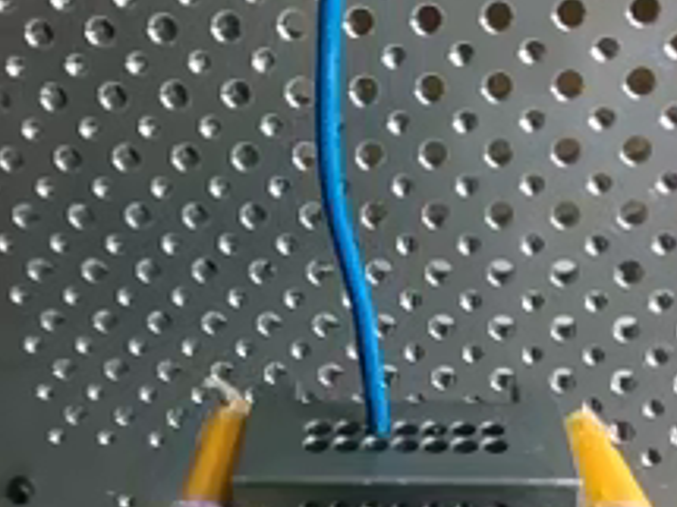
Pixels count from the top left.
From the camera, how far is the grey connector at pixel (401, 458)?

Approximately 11.2 cm

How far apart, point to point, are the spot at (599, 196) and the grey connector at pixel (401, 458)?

Approximately 18.2 cm

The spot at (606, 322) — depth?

Approximately 29.0 cm

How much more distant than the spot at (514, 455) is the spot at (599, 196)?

Approximately 16.3 cm

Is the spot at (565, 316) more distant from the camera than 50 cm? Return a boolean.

False

